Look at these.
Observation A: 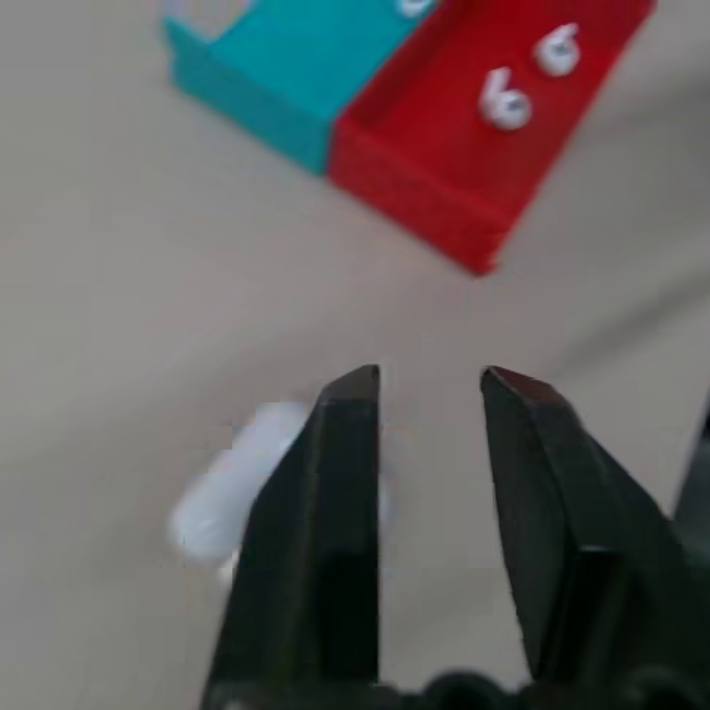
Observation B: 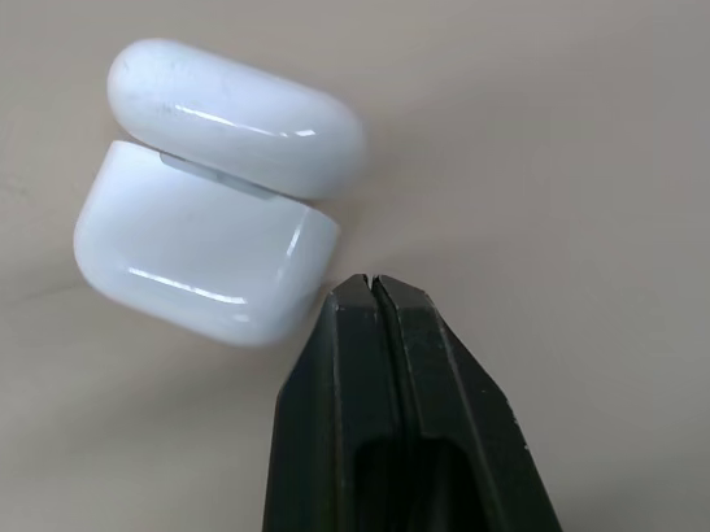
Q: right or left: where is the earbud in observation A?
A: right
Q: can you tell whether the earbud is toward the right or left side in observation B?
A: left
